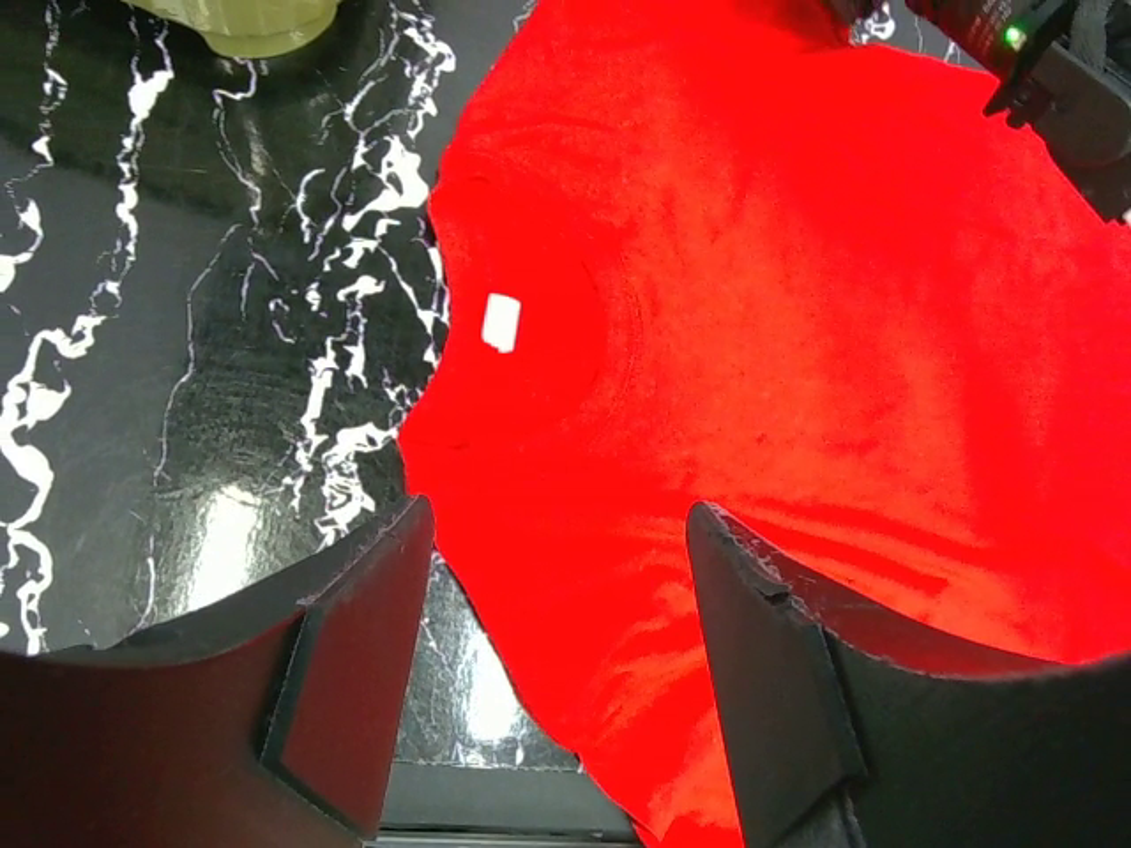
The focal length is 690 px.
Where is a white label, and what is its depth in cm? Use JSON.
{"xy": [504, 322], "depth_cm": 36.5}
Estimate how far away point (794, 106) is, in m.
0.439
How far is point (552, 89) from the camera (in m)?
0.390
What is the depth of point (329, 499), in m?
0.333
